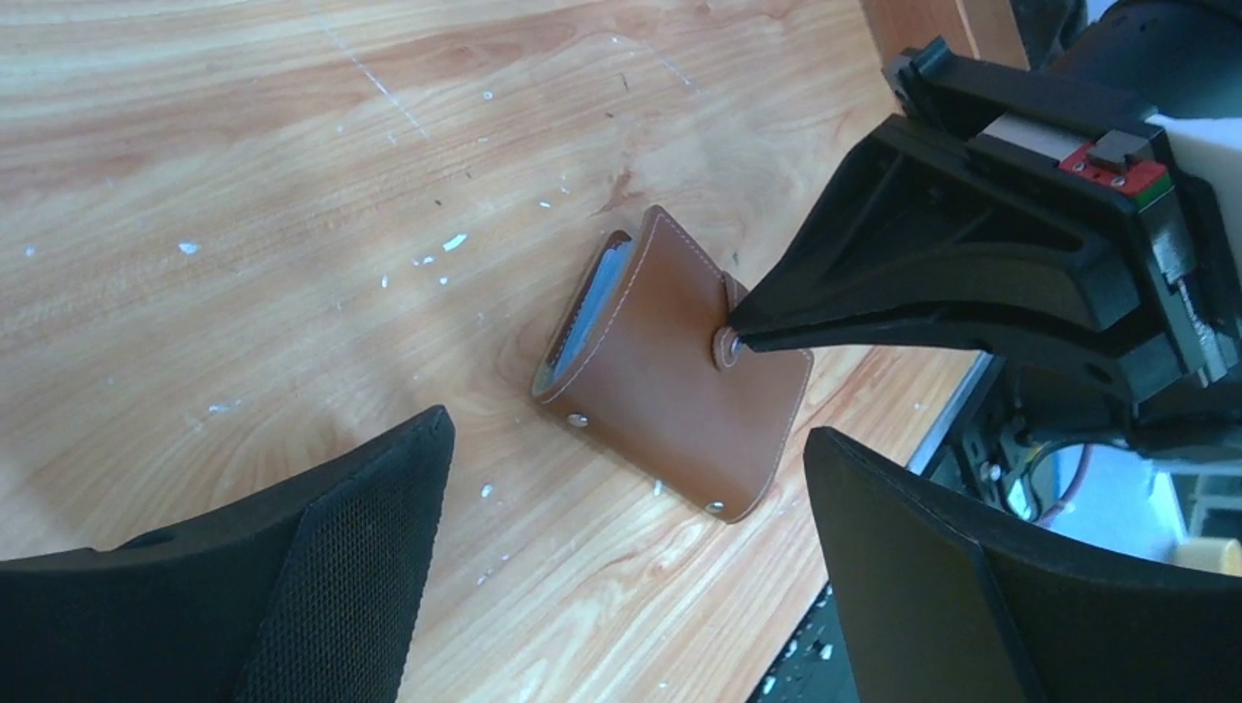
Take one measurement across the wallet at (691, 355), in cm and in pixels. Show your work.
Actual size ~ 7.7 cm
Edge pixels: (628, 459), (736, 282)
Size in pixels = sqrt((736 - 628)**2 + (459 - 282)**2) = 207 px
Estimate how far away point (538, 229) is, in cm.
21.9
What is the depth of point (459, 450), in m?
0.192
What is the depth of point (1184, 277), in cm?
13.2
